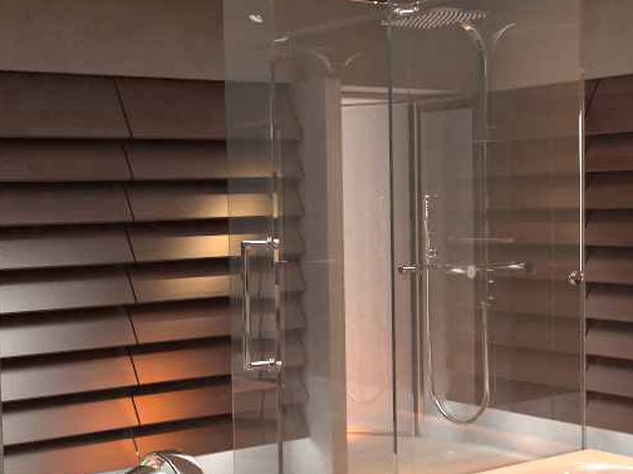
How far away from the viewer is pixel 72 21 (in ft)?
16.1

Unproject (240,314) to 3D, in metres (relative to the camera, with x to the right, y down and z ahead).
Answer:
(-0.27, 0.27, 3.94)

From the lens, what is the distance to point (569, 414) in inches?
157

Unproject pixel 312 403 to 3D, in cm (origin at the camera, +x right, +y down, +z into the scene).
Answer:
(-2, 66, 440)

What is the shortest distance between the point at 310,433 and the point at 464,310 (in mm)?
1045

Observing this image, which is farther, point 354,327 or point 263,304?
point 354,327

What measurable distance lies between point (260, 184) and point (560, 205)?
1109mm

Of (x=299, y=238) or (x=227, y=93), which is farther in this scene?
(x=299, y=238)

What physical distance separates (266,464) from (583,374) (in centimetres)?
123

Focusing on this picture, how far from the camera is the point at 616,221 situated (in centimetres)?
583

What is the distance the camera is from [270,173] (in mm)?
3324

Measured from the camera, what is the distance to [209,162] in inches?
210

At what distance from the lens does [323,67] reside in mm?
4415

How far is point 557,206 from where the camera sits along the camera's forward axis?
155 inches

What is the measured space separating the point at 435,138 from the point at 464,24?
15.3 inches

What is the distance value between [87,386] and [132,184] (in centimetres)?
96

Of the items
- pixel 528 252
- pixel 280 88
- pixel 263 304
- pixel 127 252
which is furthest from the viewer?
pixel 127 252

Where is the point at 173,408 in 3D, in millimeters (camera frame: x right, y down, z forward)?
(-673, 811, 5210)

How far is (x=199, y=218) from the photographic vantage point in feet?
17.3

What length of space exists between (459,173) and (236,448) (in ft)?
4.35

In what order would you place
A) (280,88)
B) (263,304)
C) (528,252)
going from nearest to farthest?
1. (263,304)
2. (528,252)
3. (280,88)

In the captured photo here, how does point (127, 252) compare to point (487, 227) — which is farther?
point (127, 252)

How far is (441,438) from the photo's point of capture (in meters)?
3.60
